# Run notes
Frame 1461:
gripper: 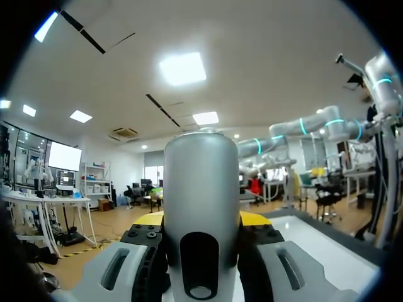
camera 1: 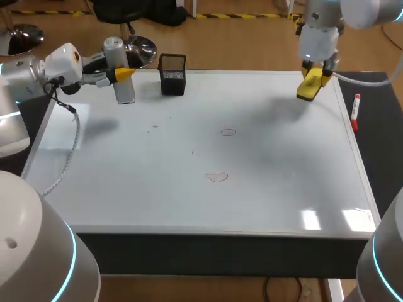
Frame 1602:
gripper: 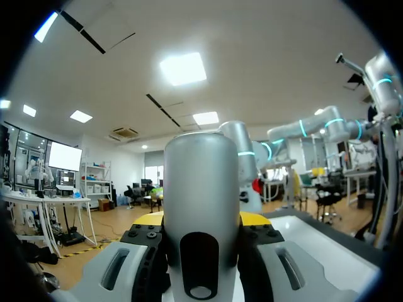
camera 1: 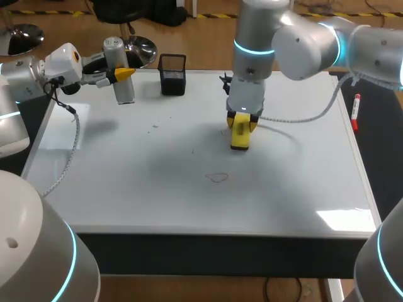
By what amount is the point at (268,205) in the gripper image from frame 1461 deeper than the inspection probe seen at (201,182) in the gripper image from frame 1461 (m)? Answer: I'd say 3.57 m.
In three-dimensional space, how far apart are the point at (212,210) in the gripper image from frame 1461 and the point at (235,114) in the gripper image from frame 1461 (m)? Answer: Close to 3.56 m.
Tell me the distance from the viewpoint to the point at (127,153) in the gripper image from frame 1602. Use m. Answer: Approximately 5.18 m.
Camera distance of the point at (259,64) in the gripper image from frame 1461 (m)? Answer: Around 1.63 m.
